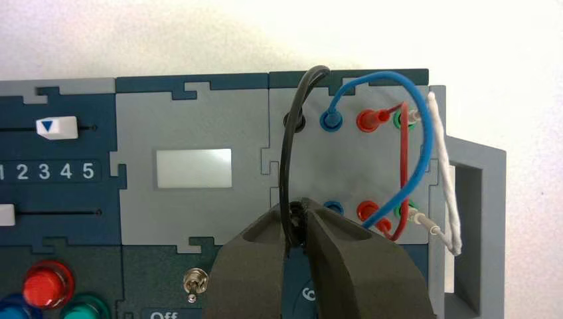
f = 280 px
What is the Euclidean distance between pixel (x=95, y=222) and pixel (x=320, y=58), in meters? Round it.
roughly 0.22 meters

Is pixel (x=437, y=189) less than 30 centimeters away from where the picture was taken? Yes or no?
yes

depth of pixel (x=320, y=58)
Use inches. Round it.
roughly 10 inches

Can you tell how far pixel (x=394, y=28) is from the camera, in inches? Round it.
roughly 10 inches

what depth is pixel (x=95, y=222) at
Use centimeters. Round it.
roughly 19 centimeters

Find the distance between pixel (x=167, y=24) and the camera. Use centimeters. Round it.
roughly 27 centimeters

